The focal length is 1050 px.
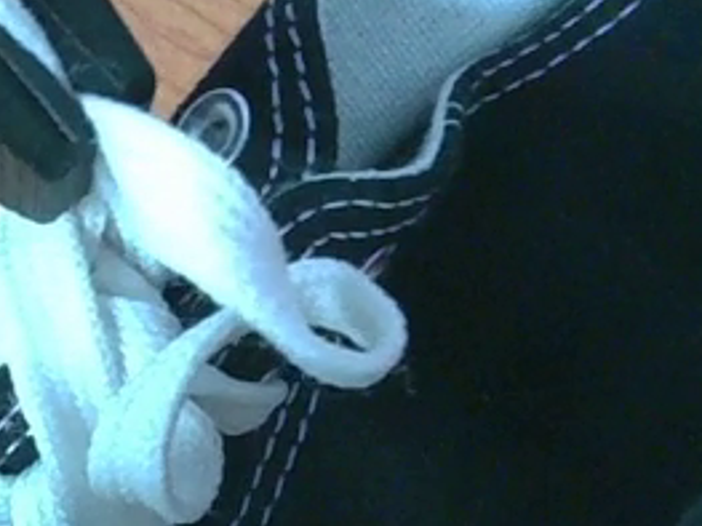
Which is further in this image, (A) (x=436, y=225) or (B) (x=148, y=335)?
(A) (x=436, y=225)

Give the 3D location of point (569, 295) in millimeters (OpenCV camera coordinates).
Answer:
(22, 3, 116)

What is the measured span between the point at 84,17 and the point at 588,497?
0.231 feet

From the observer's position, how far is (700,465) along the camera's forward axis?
0.112 meters

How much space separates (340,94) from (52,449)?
0.047 m

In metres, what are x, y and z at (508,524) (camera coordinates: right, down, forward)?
(0.016, 0.027, 0.115)

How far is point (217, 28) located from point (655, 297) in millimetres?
101

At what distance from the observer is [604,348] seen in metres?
0.115

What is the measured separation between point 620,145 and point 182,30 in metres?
0.097

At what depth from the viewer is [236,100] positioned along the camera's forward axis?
105 millimetres

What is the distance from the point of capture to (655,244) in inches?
4.53

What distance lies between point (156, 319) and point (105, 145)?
0.067ft

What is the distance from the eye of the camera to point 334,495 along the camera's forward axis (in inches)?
4.80

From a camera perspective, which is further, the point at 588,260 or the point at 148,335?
the point at 588,260

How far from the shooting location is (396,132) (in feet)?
0.395

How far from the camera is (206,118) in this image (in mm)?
106

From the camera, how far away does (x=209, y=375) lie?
10.2cm

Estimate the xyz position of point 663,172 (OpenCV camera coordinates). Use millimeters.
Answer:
(32, -10, 116)

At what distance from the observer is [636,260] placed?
0.115m

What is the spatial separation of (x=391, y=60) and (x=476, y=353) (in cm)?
3.4
